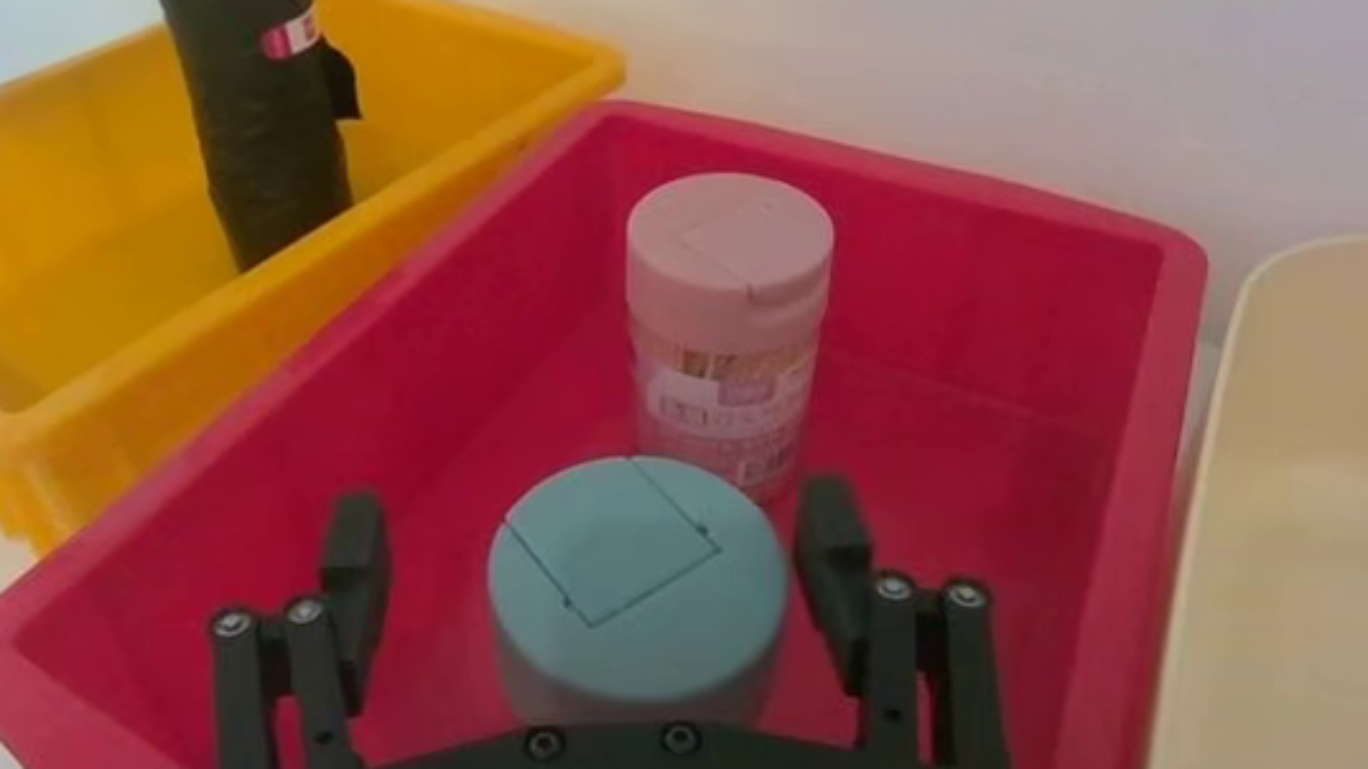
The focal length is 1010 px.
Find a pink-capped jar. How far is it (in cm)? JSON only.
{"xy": [732, 250], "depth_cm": 23.2}
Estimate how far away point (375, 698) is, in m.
0.237
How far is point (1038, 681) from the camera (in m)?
0.231
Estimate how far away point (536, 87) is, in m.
0.368
